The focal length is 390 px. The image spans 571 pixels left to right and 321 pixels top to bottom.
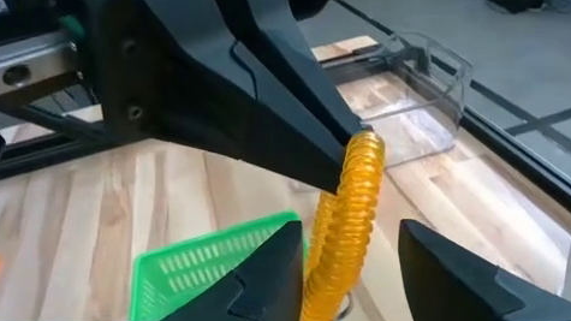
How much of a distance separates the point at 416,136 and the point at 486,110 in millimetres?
1765

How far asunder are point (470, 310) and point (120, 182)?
556mm

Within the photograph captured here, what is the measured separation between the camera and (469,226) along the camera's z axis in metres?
0.38

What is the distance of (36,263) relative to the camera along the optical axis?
45.9cm

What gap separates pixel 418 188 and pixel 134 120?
376mm

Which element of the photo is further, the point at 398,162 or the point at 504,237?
the point at 398,162

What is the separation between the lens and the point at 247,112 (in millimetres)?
112

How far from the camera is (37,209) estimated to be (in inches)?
21.30

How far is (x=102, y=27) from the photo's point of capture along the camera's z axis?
4.01 inches

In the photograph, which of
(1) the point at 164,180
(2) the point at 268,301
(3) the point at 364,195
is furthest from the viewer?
(1) the point at 164,180

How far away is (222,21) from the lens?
0.362 feet

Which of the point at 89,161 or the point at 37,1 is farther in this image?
the point at 89,161

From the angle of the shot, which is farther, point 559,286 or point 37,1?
point 559,286

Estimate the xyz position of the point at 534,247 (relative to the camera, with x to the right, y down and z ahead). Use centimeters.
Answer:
(23.6, 8.2, 34.6)

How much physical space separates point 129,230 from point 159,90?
0.39 m

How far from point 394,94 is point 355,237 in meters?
0.56

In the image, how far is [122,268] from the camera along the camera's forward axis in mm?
429

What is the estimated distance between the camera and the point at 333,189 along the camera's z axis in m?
0.11

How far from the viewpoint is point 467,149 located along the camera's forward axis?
1.564 feet

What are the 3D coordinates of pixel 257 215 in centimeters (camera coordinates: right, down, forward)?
(-3.1, 6.4, 45.5)

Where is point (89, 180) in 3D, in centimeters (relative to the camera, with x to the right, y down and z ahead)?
(-27.4, 2.9, 57.4)

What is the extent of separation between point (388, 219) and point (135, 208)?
31.3cm

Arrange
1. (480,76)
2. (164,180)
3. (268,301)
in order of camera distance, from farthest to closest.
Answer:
(480,76) > (164,180) > (268,301)
